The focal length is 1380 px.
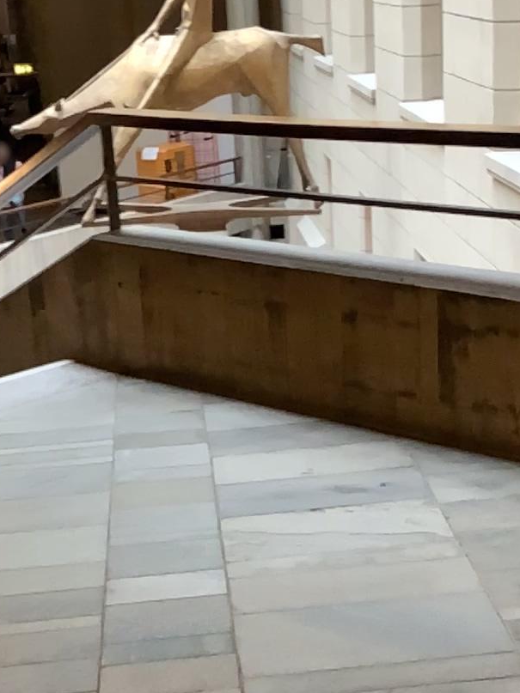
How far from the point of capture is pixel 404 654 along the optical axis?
2.90 m

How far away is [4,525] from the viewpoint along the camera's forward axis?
375 cm

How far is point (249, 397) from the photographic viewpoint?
4.69 meters

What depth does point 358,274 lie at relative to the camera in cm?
431

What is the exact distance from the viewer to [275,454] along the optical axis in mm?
4155
